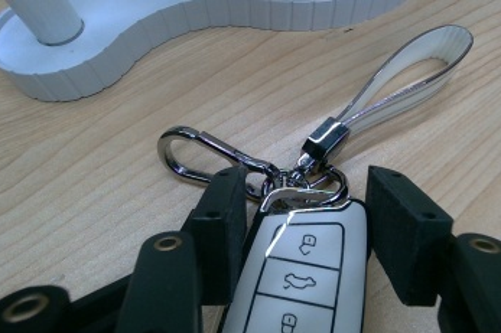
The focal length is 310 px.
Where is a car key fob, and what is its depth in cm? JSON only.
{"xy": [298, 303], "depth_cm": 7.4}
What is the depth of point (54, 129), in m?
0.129
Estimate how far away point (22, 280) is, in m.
0.102
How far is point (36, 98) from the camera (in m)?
0.136
